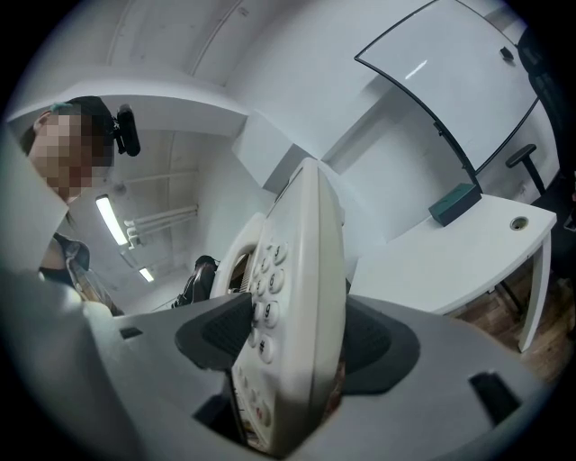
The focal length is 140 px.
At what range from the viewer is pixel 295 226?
0.09m

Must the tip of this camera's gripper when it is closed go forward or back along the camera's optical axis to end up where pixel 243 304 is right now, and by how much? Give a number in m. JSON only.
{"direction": "back", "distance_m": 0.026}

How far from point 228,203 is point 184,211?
136.7cm

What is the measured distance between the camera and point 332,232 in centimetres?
9.0

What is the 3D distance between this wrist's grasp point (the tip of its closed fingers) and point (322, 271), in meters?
0.05

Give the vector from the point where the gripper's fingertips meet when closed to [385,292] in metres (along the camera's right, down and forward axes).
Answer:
(0.368, 0.185, 0.312)

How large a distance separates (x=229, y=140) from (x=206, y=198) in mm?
1109

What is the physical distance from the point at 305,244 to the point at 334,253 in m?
0.02

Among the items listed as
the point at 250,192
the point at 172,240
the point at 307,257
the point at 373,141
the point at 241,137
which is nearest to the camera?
the point at 307,257

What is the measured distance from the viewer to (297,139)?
33.17 inches

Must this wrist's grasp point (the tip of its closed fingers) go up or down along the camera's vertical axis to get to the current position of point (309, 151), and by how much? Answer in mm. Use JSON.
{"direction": "up", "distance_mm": 556}

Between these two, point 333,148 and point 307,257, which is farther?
point 333,148

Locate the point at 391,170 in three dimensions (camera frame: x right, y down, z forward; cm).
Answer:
(65.9, -37.5, 71.9)

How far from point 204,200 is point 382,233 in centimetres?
262.6

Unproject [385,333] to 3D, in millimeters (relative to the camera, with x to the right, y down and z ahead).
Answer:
(40, 44, 41)

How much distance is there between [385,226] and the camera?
83.3 centimetres

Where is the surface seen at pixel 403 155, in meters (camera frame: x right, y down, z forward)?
(0.727, -0.465, 0.649)

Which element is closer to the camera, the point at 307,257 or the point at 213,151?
the point at 307,257

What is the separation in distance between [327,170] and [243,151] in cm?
67.6

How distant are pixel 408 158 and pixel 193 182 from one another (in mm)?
3096

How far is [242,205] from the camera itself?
162.8cm

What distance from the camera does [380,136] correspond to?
0.69 metres

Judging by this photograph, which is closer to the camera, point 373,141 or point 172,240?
point 373,141

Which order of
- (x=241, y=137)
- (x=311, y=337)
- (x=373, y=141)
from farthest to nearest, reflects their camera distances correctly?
1. (x=241, y=137)
2. (x=373, y=141)
3. (x=311, y=337)

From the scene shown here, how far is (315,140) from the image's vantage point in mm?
815

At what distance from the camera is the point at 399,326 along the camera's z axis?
38 mm

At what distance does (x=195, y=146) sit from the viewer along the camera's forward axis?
1751mm
